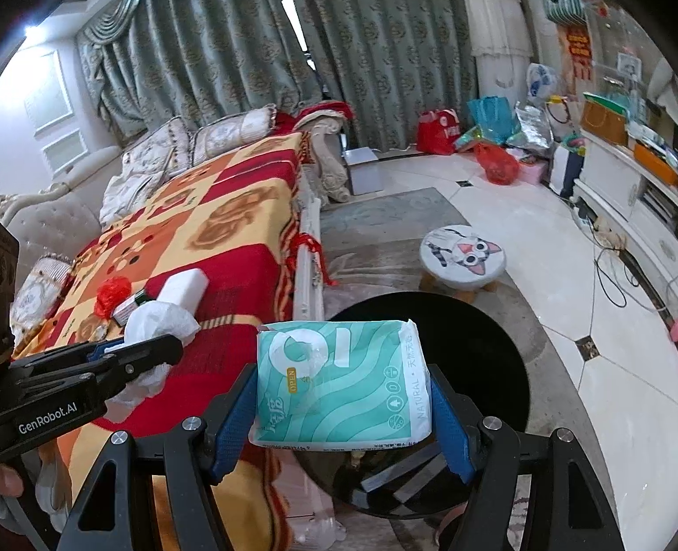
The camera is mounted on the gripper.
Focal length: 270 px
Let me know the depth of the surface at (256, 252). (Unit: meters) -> I'd estimate 0.351 meters.
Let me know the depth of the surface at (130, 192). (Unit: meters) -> I'd estimate 1.364 meters.
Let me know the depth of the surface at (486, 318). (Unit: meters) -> I'd estimate 0.215 meters.
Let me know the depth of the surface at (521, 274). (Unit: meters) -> I'd estimate 0.836 meters.
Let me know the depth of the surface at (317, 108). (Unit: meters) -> I'd estimate 1.192 meters.
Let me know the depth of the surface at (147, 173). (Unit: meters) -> I'd estimate 1.488 meters.
